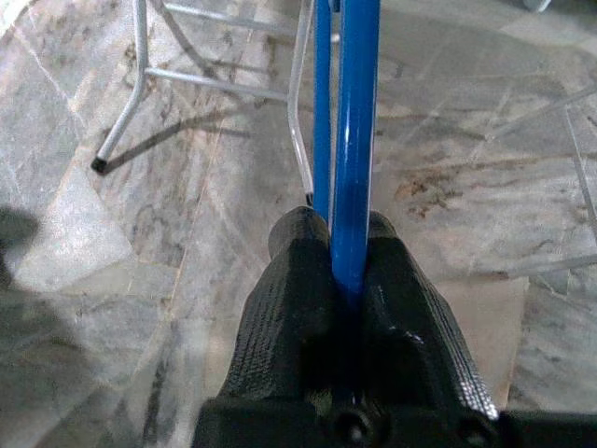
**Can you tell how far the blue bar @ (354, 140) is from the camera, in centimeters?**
About 6.4 centimeters.

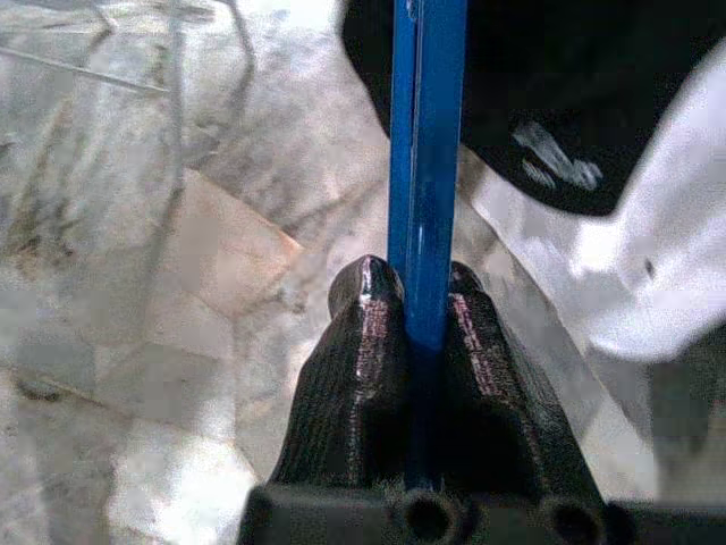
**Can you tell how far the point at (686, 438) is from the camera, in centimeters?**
About 80.6 centimeters.

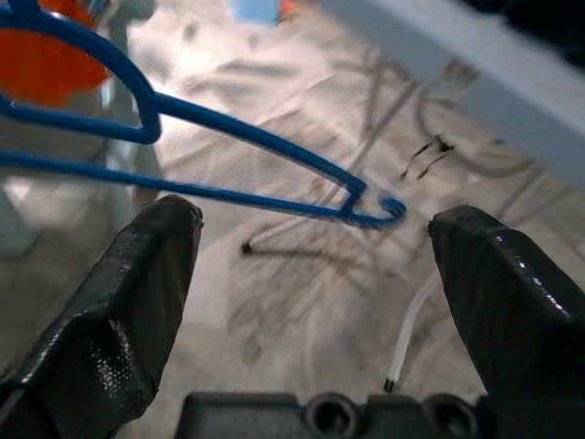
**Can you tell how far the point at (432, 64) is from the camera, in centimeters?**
About 33.4 centimeters.

